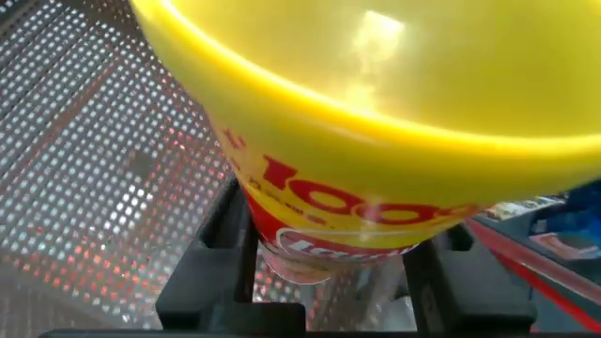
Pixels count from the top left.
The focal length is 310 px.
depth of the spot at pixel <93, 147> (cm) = 33.5
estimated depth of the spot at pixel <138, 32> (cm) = 37.7
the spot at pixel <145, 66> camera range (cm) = 37.3
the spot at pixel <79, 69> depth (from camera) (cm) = 35.8
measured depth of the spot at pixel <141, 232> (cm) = 31.6
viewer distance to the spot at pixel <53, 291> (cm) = 29.4
